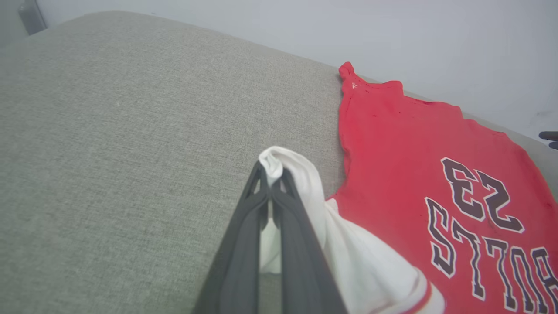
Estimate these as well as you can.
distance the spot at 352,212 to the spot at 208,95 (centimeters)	18.6
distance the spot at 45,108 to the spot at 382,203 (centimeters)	31.2
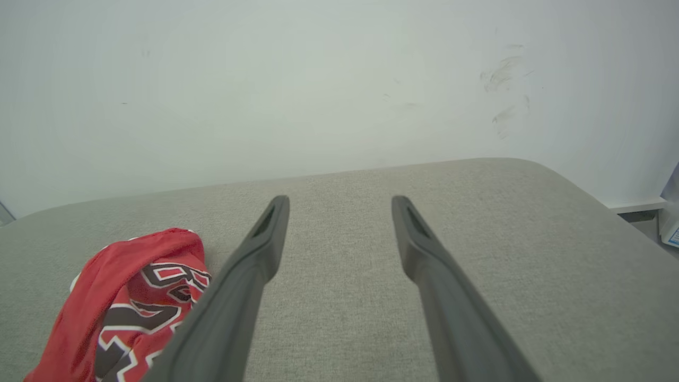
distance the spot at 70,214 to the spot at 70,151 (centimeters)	27.1
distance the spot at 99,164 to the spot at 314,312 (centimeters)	75.5
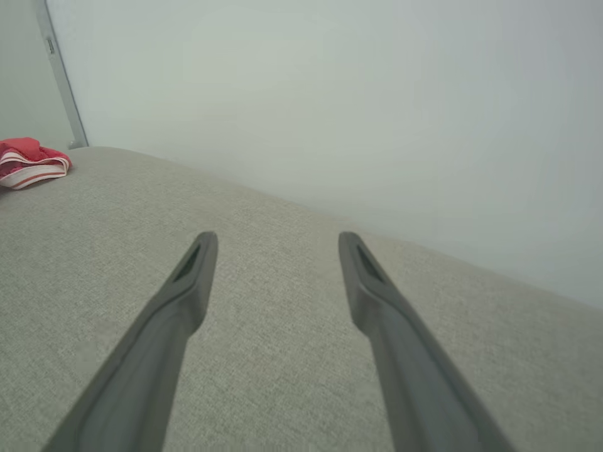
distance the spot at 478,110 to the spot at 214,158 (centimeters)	47.3
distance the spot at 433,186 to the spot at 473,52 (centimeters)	17.2
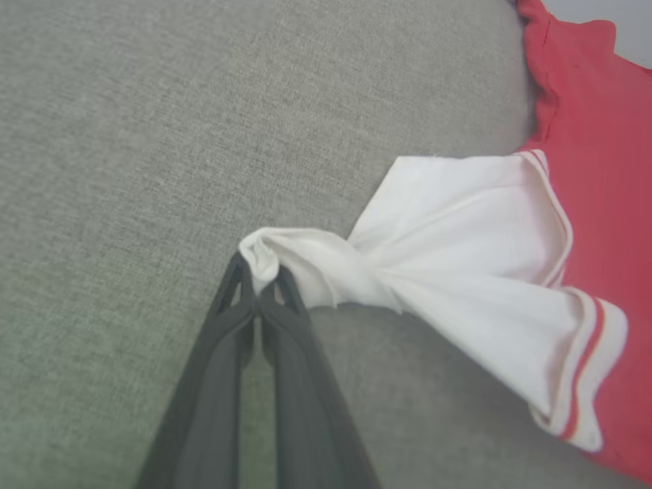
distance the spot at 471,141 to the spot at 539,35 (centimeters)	15.2
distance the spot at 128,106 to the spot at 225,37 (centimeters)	6.1
